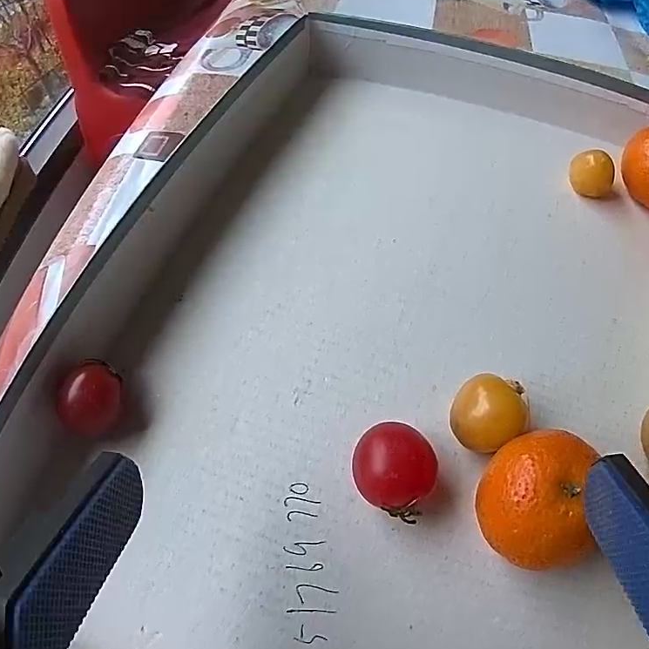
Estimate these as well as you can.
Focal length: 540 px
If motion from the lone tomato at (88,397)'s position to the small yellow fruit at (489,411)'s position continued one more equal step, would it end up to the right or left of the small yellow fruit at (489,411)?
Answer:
right
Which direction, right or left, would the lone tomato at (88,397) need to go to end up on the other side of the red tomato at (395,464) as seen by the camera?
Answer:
right
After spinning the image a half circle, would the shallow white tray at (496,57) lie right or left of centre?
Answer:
left
